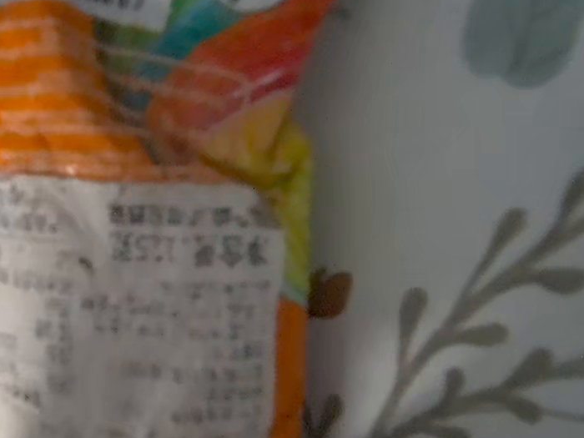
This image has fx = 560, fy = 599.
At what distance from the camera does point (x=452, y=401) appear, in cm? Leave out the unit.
8.3
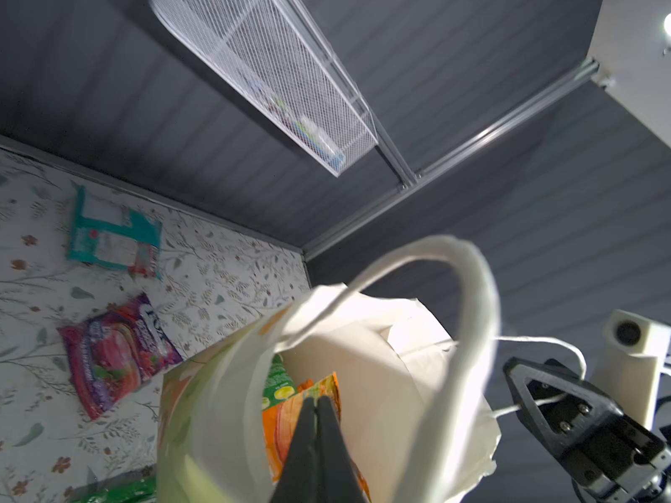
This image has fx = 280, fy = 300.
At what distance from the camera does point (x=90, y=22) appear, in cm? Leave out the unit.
36.4
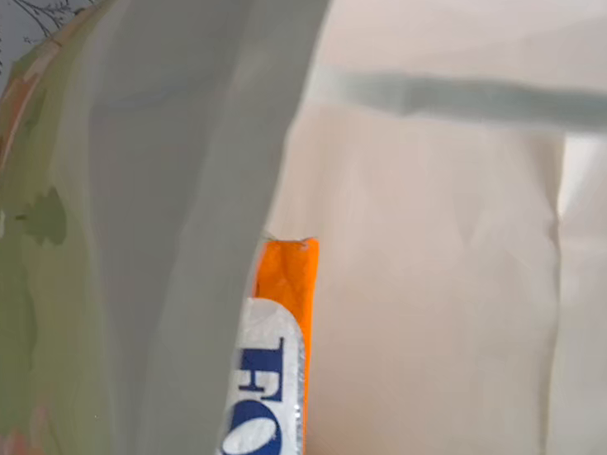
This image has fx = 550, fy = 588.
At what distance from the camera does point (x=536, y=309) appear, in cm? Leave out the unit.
25.3
